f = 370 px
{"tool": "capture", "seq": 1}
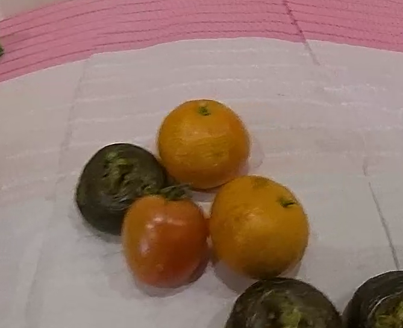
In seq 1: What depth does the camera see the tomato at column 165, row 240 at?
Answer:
12.2 cm.
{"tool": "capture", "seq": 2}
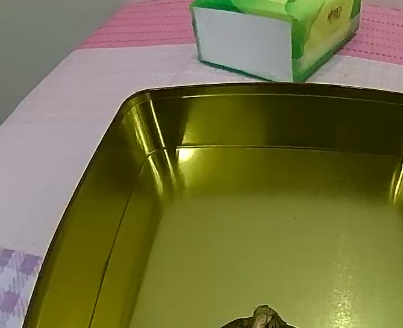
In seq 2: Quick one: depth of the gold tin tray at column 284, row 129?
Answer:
21.4 cm.
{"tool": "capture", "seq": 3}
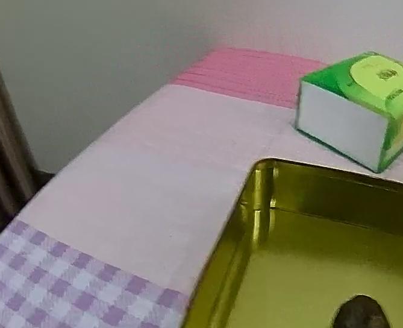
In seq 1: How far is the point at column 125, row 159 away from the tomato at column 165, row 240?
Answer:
4.5 cm.
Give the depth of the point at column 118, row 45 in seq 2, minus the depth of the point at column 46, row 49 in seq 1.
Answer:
10.4 cm.
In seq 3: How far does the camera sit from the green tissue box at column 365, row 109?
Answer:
28.5 cm.
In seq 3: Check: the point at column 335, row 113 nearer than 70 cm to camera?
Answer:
Yes.
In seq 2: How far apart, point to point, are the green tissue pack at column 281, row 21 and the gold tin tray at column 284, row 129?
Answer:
8.8 cm.
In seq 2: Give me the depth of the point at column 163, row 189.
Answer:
21.9 cm.
